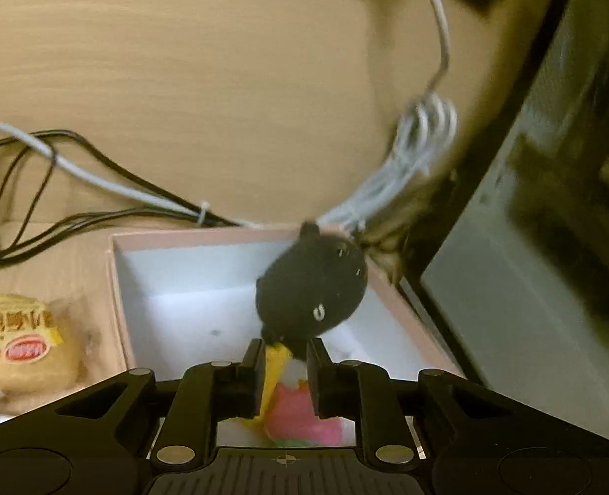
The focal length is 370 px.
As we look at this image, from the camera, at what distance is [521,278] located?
0.919ft

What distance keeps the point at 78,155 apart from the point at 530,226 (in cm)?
41.8

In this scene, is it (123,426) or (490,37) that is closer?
(123,426)

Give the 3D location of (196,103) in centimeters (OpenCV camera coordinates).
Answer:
(-8.6, -11.8, 27.8)

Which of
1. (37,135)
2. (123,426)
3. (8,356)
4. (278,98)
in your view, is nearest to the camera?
(123,426)

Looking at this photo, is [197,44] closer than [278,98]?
Yes

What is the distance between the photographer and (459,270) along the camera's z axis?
33.9 cm

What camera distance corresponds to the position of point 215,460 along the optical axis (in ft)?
0.187

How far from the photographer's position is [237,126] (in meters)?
0.305

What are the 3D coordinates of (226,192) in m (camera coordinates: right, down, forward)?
(-0.073, -0.052, 0.343)

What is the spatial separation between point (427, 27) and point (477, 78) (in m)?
0.086

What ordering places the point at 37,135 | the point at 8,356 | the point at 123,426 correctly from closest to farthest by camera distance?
the point at 123,426 < the point at 8,356 < the point at 37,135

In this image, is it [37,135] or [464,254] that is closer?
[37,135]

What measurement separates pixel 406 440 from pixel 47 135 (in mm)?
311

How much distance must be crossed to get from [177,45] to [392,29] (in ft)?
0.603

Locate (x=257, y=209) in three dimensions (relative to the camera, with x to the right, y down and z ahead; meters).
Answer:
(-0.047, -0.037, 0.369)

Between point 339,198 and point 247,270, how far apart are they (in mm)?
140

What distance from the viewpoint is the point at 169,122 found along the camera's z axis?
0.281 metres

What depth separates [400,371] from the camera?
281 mm

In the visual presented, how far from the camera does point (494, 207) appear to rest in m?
0.317

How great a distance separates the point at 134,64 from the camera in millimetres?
239

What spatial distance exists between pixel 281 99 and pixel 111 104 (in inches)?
5.61

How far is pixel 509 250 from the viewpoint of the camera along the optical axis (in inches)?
11.55
